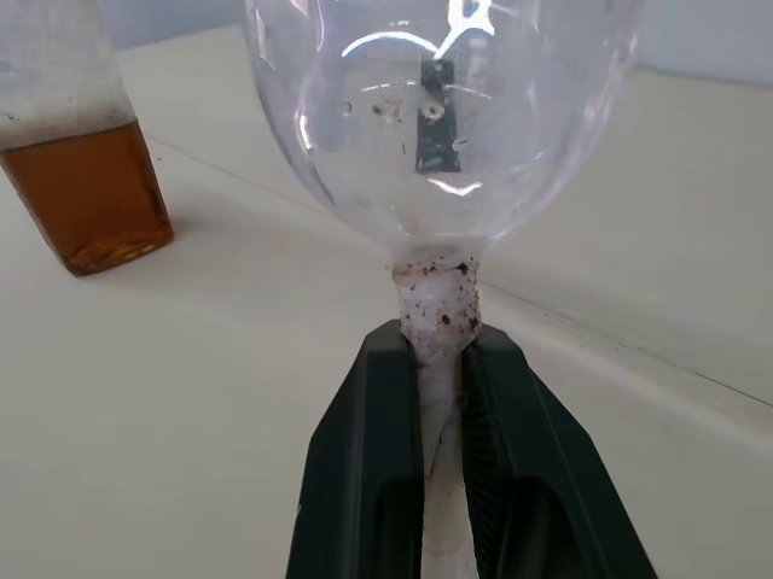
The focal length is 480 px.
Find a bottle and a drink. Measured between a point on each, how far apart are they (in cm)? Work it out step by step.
Bottle: at (76, 163), depth ≈ 20.2 cm
Drink: at (87, 187), depth ≈ 20.8 cm
Gap across the image ≈ 0.9 cm
Depth gap = 20.8 − 20.2 = 0.6 cm
Distance = √(gap across the image² + depth gap²) = √(0.9² + 0.6²) = 1.1 cm
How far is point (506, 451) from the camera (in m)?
0.062
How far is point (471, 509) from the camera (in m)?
0.073
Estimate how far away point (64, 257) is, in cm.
21.5
